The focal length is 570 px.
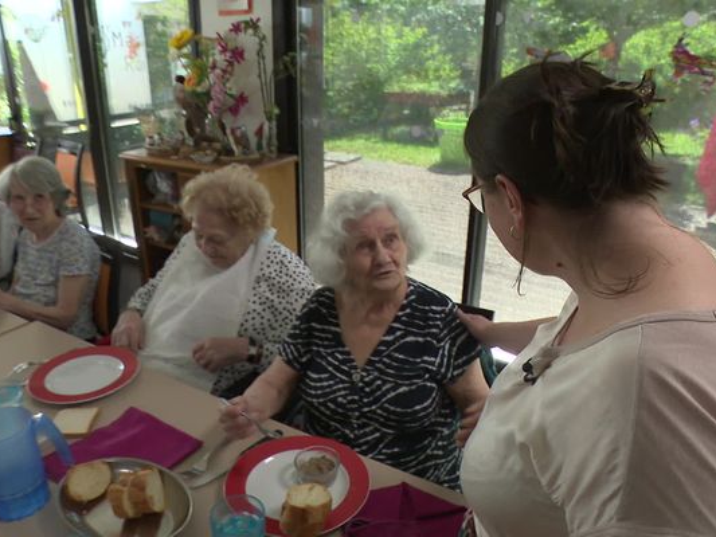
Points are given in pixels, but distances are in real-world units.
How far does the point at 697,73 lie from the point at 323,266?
150 centimetres

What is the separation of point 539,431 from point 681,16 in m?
1.84

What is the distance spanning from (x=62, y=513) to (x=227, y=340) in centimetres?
79

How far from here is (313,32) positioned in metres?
2.81

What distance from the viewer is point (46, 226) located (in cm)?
212

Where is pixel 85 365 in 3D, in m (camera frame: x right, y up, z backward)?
(-0.73, -0.26, -1.50)

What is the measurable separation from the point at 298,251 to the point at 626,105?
2.63 meters

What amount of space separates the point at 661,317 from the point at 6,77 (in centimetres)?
513

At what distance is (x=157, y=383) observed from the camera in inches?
56.6

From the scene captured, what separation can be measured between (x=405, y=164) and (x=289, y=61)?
0.77 m

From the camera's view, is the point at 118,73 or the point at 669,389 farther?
the point at 118,73

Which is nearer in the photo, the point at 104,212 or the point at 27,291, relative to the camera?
the point at 27,291

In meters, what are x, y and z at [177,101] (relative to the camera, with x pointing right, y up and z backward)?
(-0.95, 0.88, -2.97)

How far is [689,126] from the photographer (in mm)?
2043

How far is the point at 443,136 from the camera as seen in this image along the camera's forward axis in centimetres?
259

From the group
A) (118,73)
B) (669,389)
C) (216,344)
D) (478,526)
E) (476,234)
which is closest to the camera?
(669,389)

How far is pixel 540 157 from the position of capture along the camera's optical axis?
682 millimetres

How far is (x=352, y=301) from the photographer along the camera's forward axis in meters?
1.49

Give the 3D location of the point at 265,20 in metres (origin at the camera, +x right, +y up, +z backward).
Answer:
(-0.46, 1.22, -2.79)

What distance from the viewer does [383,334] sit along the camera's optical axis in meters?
1.43

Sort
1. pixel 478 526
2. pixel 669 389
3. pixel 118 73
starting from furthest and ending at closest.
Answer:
pixel 118 73, pixel 478 526, pixel 669 389

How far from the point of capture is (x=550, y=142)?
671mm

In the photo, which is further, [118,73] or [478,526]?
[118,73]
